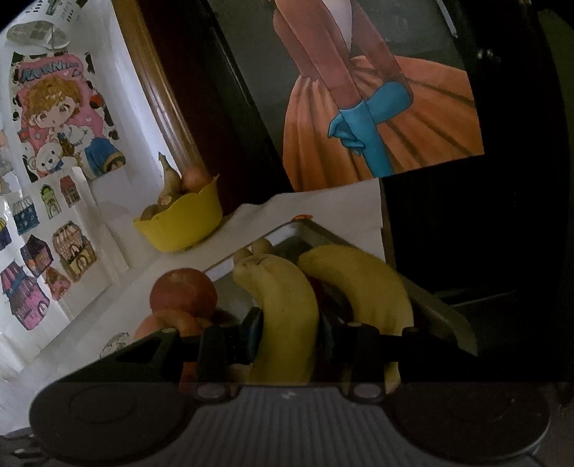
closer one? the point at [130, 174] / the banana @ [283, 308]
The banana @ [283, 308].
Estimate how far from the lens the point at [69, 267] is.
~365mm.
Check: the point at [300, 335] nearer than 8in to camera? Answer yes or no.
Yes.
